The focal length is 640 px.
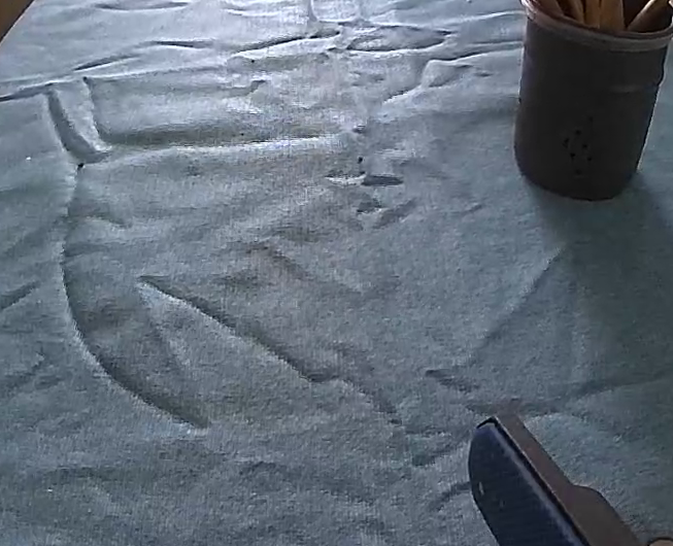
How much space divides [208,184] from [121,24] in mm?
253

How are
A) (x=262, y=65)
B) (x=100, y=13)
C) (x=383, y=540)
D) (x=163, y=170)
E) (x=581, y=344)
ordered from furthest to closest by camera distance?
(x=100, y=13), (x=262, y=65), (x=163, y=170), (x=581, y=344), (x=383, y=540)

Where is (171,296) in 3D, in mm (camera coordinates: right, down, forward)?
(-76, 11, 287)

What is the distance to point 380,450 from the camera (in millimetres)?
234

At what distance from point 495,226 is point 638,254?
3.05 inches

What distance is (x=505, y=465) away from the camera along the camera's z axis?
0.103 m

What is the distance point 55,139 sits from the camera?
378 millimetres

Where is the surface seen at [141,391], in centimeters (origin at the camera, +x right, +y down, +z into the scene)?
(-7.9, 5.0, 25.1)

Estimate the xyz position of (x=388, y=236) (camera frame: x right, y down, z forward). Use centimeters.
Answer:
(2.5, -1.8, 30.9)

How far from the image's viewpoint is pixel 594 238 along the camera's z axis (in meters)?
0.304

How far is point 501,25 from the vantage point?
455mm

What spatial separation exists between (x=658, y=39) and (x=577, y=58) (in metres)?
0.042

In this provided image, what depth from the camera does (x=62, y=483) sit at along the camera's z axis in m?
0.221

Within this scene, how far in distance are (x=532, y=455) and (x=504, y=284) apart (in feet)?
0.635

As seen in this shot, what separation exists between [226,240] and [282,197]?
4.1cm

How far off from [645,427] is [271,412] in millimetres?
155

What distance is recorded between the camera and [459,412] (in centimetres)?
24.3

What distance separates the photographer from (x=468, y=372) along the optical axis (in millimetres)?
256

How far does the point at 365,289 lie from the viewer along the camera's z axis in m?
0.287

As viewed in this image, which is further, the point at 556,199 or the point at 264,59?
the point at 264,59

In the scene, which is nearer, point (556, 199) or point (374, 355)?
point (374, 355)

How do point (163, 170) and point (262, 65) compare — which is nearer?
point (163, 170)

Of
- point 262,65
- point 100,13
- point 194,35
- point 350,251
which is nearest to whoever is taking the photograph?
point 350,251
